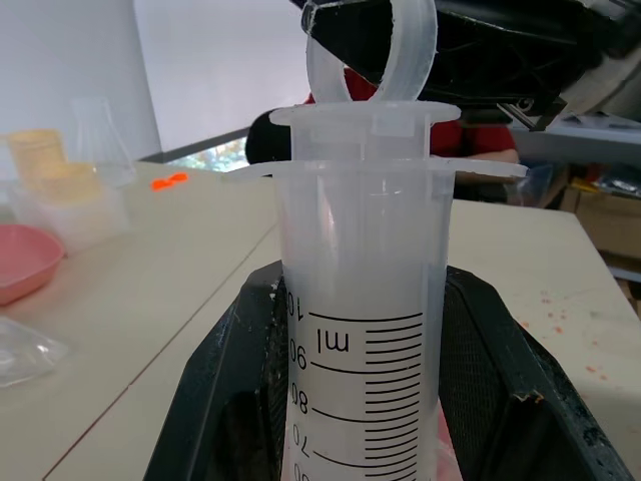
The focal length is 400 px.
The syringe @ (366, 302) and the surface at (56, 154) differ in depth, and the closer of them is the syringe @ (366, 302).
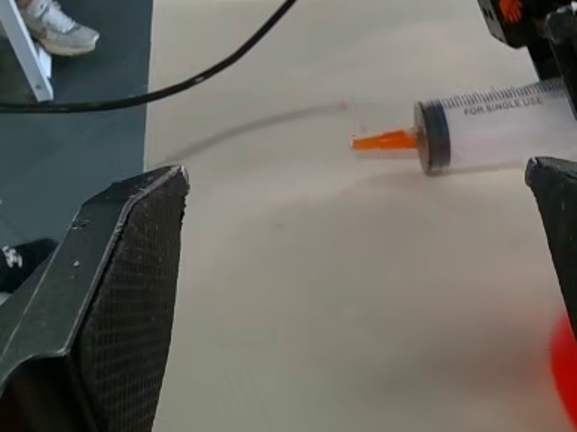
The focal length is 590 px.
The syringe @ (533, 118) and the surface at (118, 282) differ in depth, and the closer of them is the surface at (118, 282).
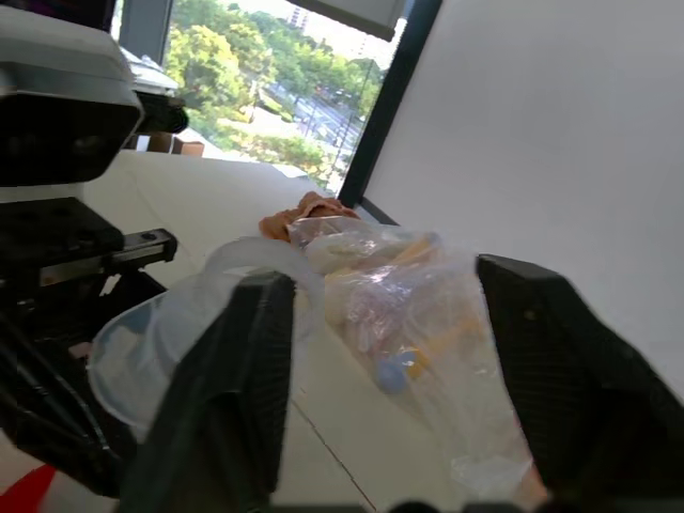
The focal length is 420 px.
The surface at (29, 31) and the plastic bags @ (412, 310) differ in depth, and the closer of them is the surface at (29, 31).
